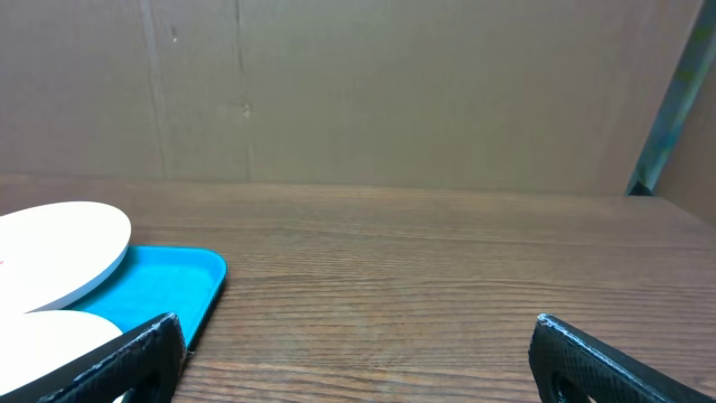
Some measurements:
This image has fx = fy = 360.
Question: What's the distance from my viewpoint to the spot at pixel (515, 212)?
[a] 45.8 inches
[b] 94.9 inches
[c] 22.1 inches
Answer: c

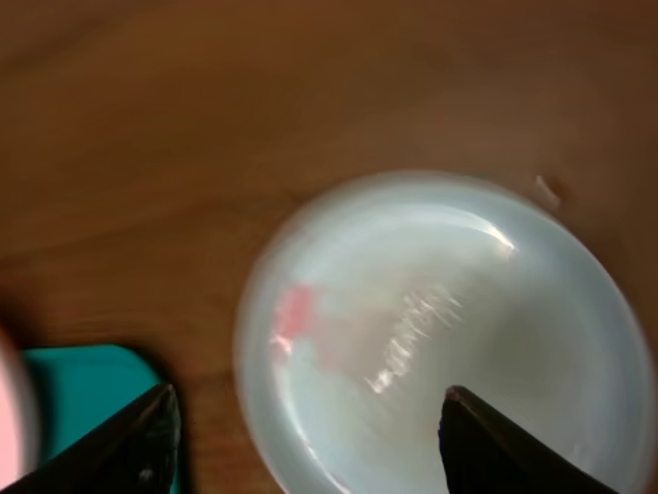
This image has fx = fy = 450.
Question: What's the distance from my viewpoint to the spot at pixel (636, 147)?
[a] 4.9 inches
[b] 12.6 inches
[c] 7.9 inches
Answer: c

